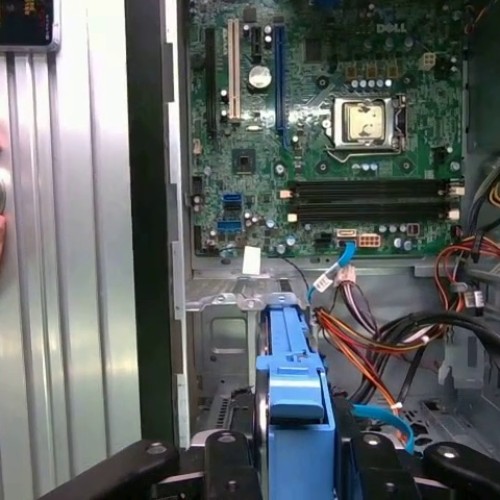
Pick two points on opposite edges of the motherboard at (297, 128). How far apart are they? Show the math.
Actual size ≈ 24.5 cm
Edge pixels: (191, 128), (463, 128)
Apparent size = 463 − 191 = 272 px
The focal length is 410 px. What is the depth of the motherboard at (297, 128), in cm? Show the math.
Depth = focal length × actual size / apparent size = 410 × 24.5 / 272 = 36.9 cm
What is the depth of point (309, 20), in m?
0.36
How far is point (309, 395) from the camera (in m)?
0.13
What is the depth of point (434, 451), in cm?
10.5
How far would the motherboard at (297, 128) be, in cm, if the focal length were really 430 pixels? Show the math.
Depth = focal length × actual size / apparent size = 430 × 24.5 / 272 = 38.7 cm
